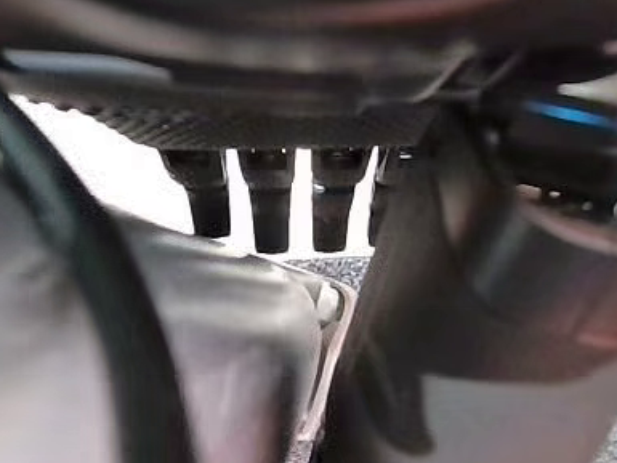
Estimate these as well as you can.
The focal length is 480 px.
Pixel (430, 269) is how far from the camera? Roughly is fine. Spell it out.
sixty-five millimetres
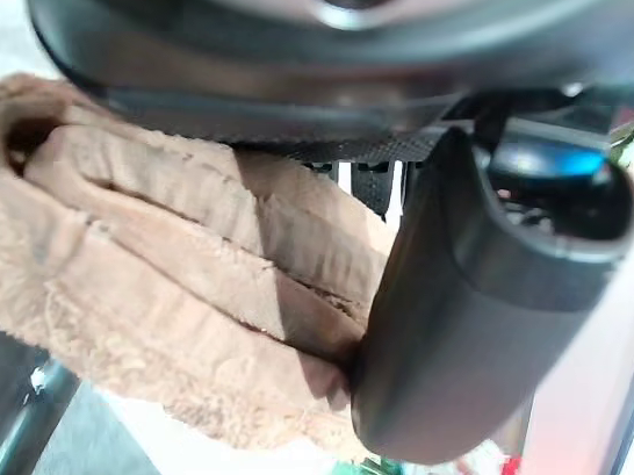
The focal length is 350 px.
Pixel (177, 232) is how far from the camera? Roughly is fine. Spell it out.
eighty millimetres
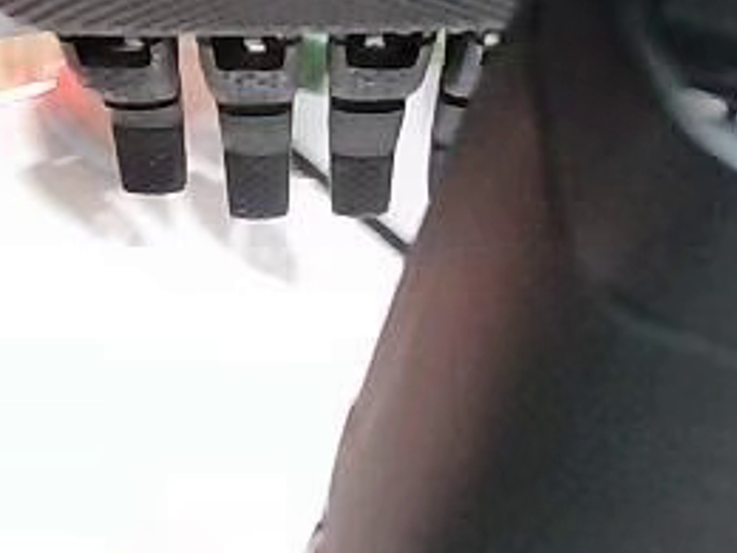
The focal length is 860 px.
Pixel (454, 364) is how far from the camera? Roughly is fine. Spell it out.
seventy-two millimetres
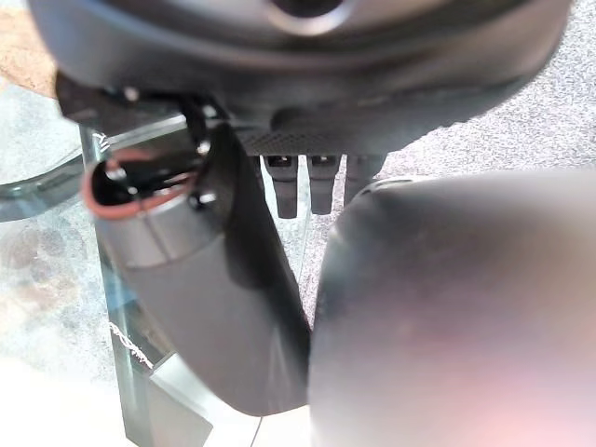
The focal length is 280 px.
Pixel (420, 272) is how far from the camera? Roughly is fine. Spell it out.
seventy-eight millimetres
